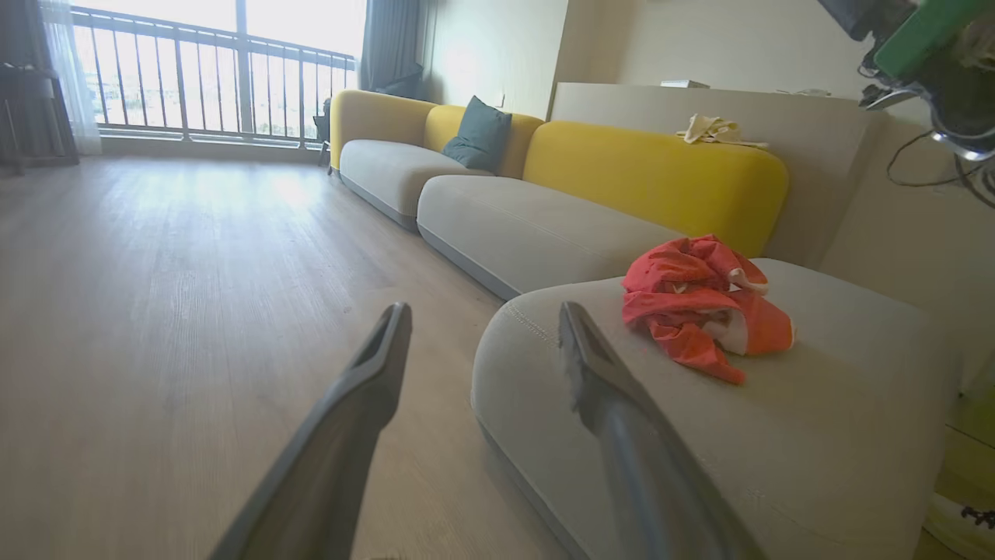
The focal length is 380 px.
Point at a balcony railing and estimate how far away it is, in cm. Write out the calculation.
Position in the image: (184, 78)
Edge pixels: (200, 133), (217, 29)
Size in the image = sqrt((217 - 200)^2 + (133 - 29)^2) = 105 px
Physical size: about 72.7 cm
Depth = focal length * physical size / size in the image = 380 * 72.7 / 105 = 263.1 cm
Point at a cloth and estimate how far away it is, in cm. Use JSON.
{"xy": [693, 282], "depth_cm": 52.9}
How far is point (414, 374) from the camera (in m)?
0.929
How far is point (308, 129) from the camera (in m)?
3.118
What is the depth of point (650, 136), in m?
1.382
